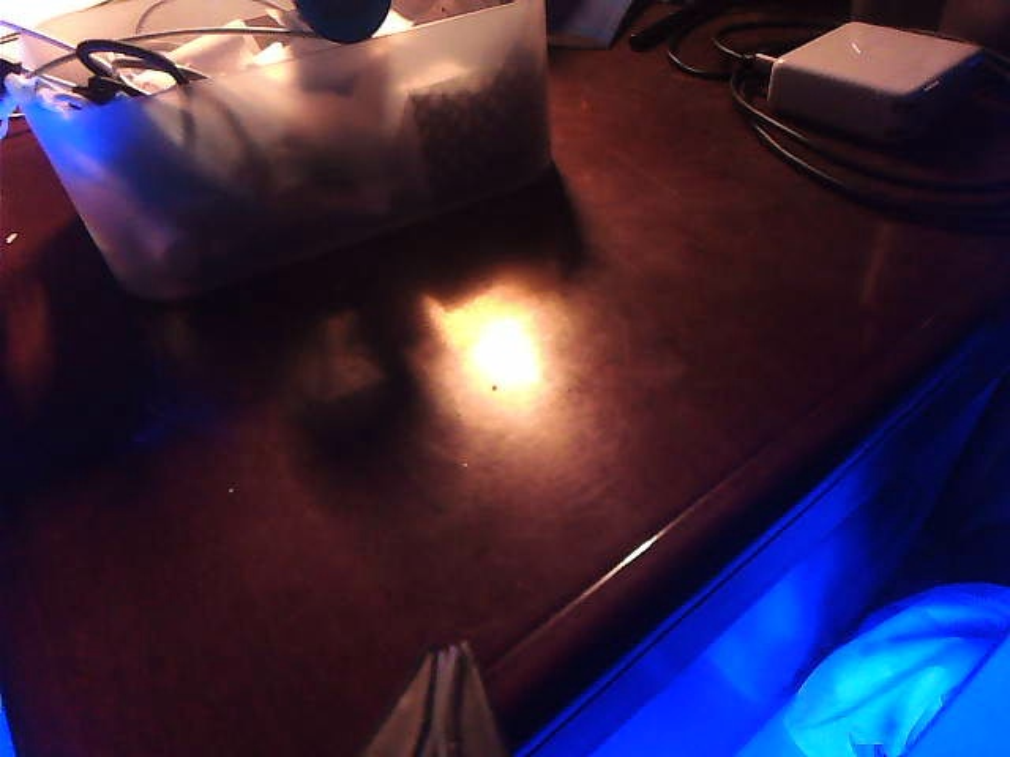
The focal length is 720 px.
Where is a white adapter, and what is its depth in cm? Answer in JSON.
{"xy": [870, 71], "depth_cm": 36.2}
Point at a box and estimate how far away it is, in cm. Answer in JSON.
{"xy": [317, 175], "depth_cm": 30.5}
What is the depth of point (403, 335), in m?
0.283
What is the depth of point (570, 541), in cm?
20.6
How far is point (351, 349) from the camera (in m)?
0.279
